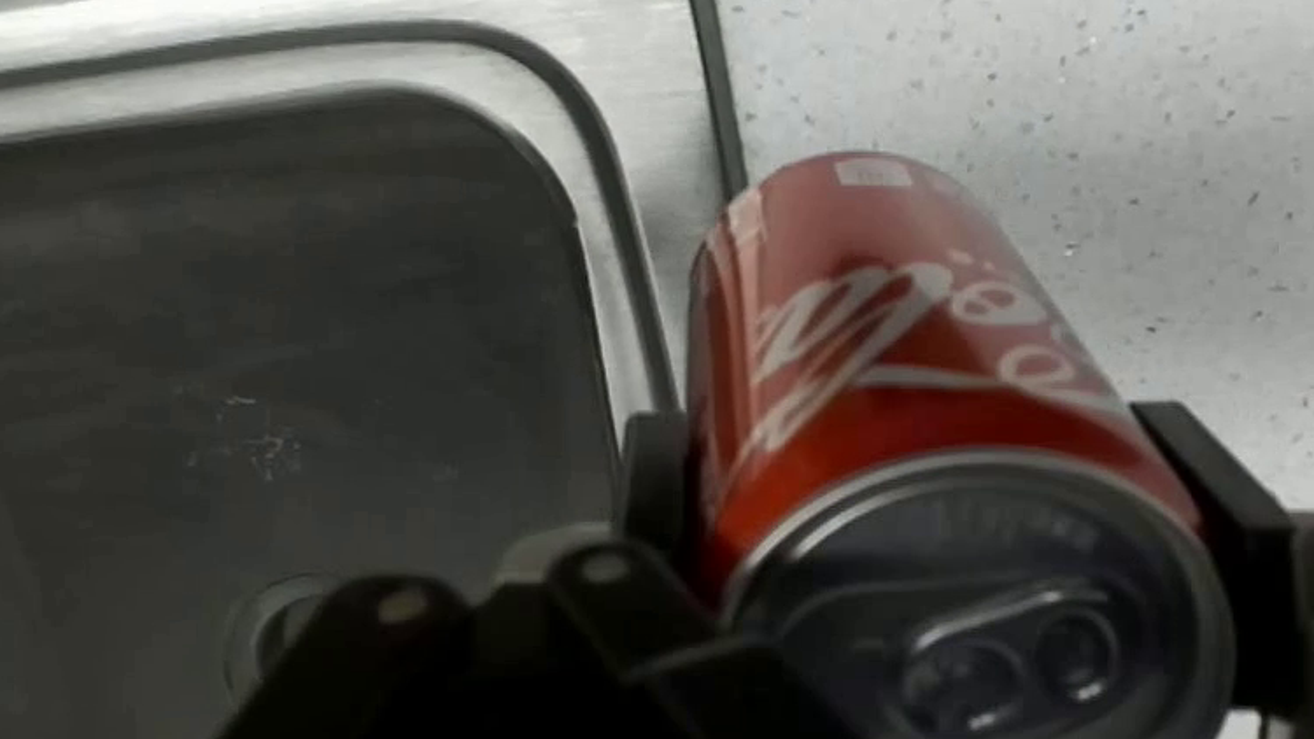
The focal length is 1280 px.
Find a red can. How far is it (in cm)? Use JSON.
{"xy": [950, 543], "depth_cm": 13.3}
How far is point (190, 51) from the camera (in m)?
0.350
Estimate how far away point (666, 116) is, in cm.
34.1
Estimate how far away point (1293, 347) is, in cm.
35.1
